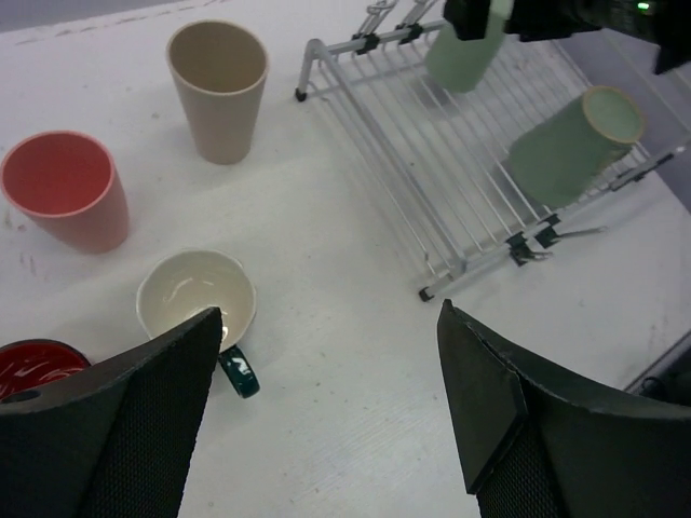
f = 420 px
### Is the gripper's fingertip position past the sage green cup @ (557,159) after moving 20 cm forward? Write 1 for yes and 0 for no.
0

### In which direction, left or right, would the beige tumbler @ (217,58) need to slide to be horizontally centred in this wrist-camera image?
right

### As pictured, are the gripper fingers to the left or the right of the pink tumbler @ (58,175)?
right

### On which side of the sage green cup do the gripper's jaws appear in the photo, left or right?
left

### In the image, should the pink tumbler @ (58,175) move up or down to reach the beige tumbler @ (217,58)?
up

